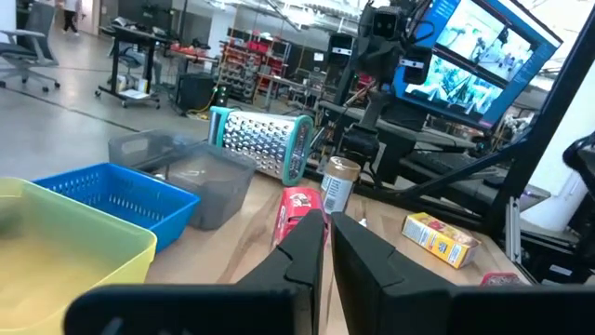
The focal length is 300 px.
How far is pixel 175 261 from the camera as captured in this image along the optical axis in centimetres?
38.1

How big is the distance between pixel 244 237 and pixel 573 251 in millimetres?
874

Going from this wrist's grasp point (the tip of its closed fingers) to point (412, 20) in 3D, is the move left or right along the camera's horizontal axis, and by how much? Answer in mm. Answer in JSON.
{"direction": "right", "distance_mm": 177}

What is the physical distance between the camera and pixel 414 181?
1022mm

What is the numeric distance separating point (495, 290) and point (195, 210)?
446 mm

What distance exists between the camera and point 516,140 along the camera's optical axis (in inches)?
27.73

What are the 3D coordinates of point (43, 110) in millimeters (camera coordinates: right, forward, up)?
(-2317, 2684, 540)

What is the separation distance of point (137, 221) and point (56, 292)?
14.6 cm

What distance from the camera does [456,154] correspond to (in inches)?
50.99

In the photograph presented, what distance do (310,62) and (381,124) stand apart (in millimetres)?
2958

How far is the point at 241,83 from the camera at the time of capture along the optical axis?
4042 millimetres

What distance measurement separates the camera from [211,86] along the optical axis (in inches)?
156.73

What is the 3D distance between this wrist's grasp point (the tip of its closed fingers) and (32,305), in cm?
32.1

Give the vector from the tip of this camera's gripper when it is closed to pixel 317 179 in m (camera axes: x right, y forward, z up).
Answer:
(0.035, 0.686, -0.004)

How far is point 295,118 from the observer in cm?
68.2

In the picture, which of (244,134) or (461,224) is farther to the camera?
(461,224)

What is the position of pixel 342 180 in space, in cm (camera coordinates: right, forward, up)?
(7.9, 56.2, -1.8)

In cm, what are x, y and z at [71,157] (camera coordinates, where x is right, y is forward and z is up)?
(-161.1, 209.4, 8.8)

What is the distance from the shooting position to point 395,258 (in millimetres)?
70

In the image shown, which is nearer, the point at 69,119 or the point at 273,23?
the point at 69,119

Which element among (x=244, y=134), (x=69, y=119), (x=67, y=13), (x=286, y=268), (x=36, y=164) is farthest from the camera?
(x=67, y=13)

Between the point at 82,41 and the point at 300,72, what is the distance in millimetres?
3515

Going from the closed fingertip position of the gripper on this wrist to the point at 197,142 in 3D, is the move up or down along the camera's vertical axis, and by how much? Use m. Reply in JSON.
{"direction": "up", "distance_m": 0.070}

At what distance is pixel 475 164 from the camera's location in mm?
763

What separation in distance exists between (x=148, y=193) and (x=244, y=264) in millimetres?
173

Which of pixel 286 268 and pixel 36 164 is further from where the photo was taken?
pixel 36 164

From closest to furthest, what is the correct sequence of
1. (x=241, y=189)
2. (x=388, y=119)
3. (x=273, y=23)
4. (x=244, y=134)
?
(x=241, y=189) → (x=244, y=134) → (x=388, y=119) → (x=273, y=23)
